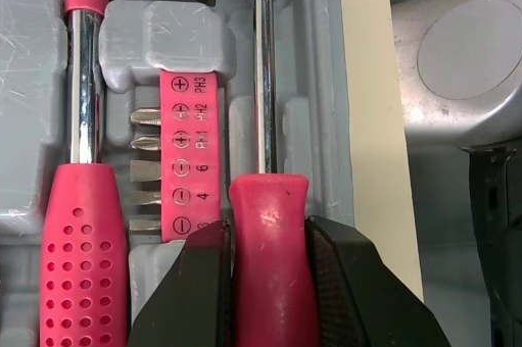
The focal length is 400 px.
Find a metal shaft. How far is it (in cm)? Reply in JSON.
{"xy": [86, 88], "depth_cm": 11.3}
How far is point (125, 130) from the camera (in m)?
0.117
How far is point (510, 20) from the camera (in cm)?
21.4
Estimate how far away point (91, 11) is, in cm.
11.4
